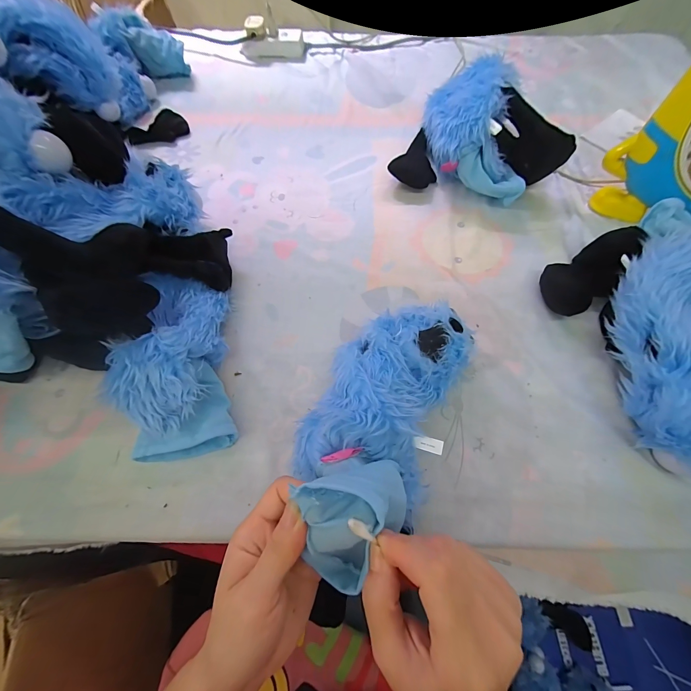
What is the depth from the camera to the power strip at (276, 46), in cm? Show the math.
Edge pixels: (242, 44), (305, 44)
Actual size across the line of sight ~ 13.1 cm
Apparent size = 305 - 242 = 63 px
Focal length ~ 310 px
Distance = focal length * actual size / apparent size = 310 * 13.1 / 63 = 64.5 cm
